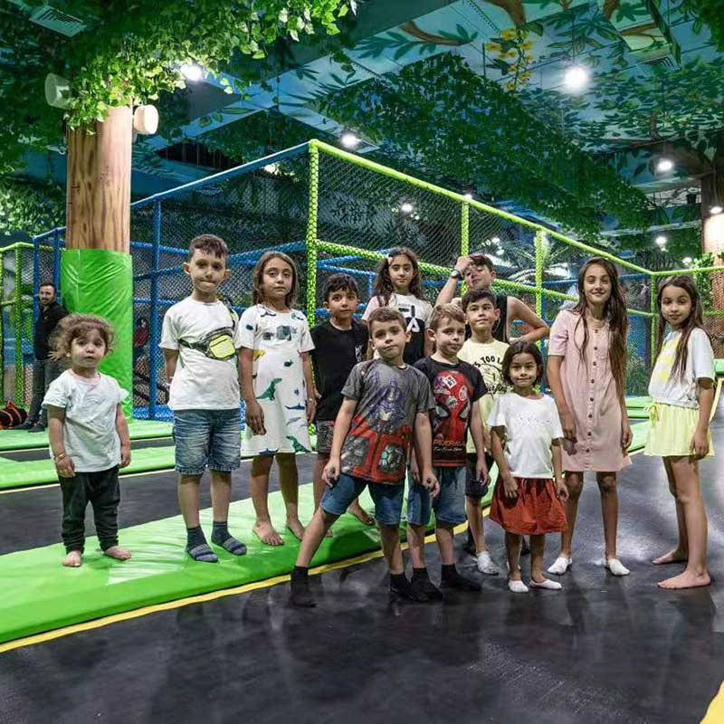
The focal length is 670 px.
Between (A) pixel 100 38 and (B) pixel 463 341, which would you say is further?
(A) pixel 100 38

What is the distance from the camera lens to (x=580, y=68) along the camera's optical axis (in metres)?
9.28

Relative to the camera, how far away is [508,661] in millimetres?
1925

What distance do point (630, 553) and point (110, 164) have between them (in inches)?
243

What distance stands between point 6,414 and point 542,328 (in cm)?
642

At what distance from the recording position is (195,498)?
2.82 metres

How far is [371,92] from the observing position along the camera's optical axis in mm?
10211

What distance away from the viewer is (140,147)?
12000mm

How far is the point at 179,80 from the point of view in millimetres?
5980

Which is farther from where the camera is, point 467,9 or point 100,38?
point 467,9

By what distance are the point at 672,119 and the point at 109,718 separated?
13110mm

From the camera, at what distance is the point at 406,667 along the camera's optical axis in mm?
1883

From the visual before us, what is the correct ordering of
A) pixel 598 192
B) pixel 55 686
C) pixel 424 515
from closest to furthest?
1. pixel 55 686
2. pixel 424 515
3. pixel 598 192

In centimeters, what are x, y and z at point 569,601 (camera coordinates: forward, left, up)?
(245, -76, -87)

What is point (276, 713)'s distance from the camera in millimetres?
1622

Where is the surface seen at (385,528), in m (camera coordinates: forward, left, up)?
(2.51, -0.09, -0.62)

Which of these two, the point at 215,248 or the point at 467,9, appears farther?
the point at 467,9

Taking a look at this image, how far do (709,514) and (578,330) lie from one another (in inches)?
63.5

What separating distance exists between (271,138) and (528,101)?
14.5 ft

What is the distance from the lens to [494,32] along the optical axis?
7.74 meters

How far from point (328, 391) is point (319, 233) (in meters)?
11.4

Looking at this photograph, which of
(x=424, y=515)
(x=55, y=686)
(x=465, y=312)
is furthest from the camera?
(x=465, y=312)

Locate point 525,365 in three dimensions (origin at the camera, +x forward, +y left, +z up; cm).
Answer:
(272, -66, -1)
